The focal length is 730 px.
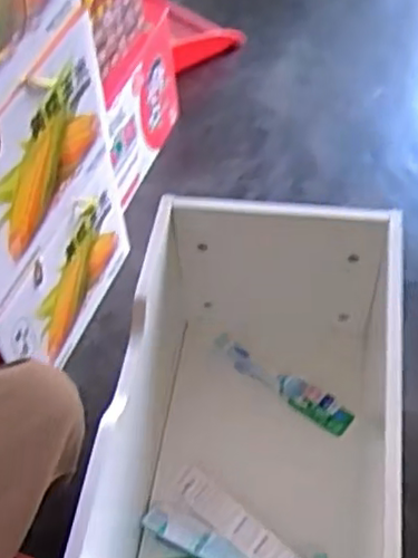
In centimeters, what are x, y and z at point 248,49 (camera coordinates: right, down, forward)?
(7.6, -45.4, 148.0)

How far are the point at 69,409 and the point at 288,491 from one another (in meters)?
0.450

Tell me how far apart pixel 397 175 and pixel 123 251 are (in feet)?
1.613

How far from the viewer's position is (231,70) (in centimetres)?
145.5

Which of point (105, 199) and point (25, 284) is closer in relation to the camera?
point (25, 284)

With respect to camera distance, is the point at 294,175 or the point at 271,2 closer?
the point at 294,175

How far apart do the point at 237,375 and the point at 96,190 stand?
1.078 feet

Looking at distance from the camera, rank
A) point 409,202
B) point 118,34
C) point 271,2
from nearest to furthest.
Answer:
point 118,34
point 409,202
point 271,2

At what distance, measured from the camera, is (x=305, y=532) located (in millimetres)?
919

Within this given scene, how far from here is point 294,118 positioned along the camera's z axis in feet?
4.493

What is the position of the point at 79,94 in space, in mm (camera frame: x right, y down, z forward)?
(-161, -229, 914)

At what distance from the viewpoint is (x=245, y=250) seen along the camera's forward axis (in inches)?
37.21

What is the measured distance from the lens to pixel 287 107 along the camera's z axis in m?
1.387

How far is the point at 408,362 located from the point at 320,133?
474mm

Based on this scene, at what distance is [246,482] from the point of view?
3.196 feet

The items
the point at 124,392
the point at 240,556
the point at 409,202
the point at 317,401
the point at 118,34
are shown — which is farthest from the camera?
the point at 409,202

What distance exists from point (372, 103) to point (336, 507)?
0.765 metres

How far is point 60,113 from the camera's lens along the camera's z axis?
888mm

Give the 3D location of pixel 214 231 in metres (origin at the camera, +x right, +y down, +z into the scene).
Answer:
(0.006, -0.059, 0.925)

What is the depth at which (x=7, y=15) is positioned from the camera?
0.739 meters

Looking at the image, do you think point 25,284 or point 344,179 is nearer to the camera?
point 25,284

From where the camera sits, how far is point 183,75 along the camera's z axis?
1.449 meters

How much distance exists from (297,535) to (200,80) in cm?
90.3
